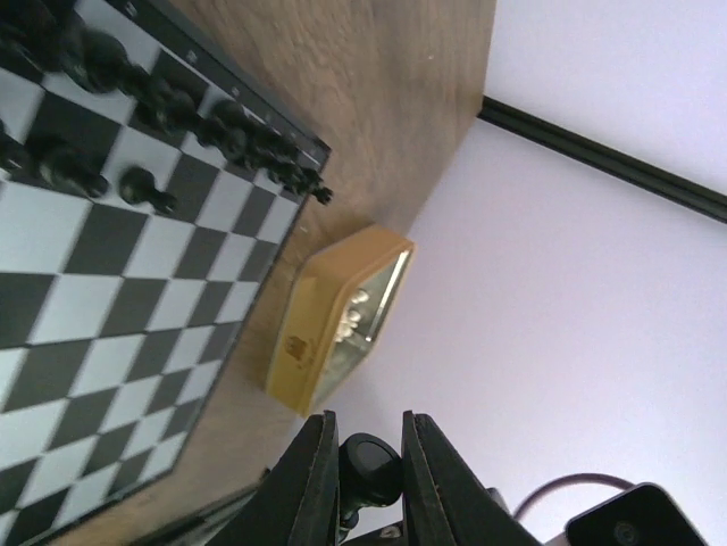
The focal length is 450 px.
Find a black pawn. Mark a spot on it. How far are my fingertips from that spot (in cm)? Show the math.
Where the fingertips would meet: pixel (370, 439), depth ≈ 9.5 cm
Black pawn: pixel (138, 188), depth ≈ 17.8 cm
Forward = object depth - fingertip depth = 17.8 - 9.5 = 8.3 cm
Right of the fingertips ≈ -9.3 cm
Down from the fingertips ≈ -7.0 cm
Total distance = √(forward² + right² + down²) = √(8.3² + (-9.3)² + (-7.0)²) = 14.3 cm
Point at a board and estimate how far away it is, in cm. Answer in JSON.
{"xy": [127, 300], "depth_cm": 21.3}
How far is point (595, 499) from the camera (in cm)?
63.9
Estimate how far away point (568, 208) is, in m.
0.758
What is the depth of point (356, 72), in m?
0.332
